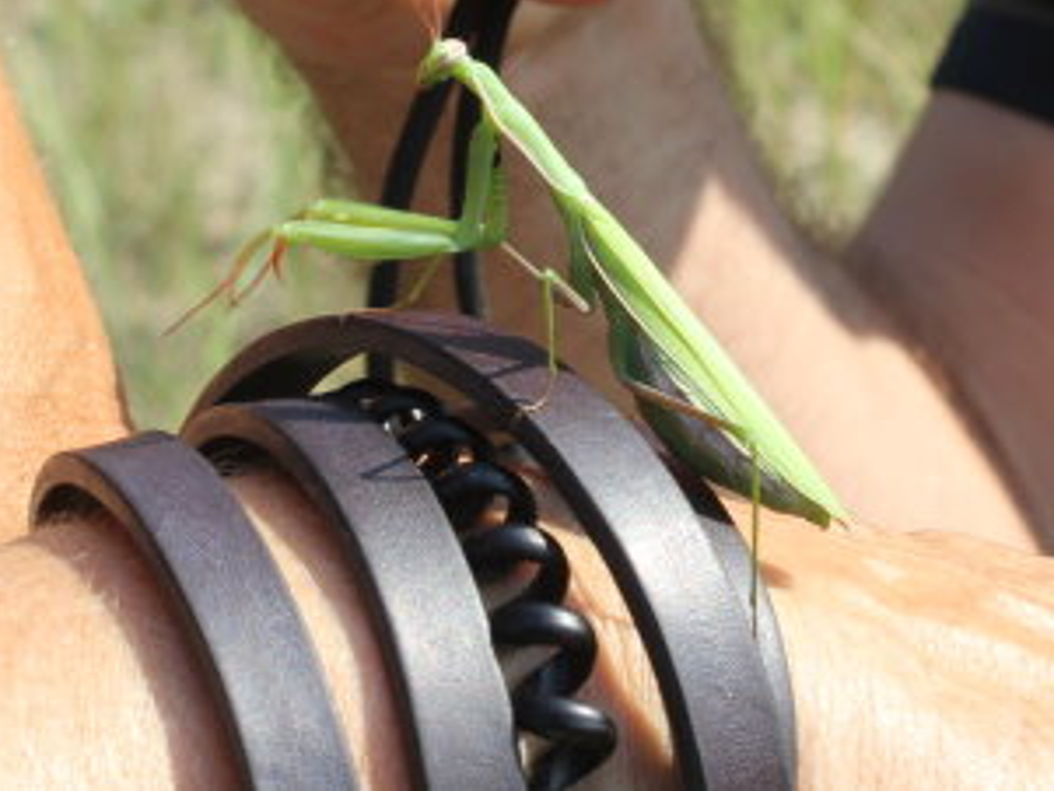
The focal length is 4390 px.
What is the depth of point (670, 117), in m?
0.555
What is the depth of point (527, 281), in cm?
51.2
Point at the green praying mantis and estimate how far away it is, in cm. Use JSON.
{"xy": [586, 285], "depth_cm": 44.6}
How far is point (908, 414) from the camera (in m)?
0.562
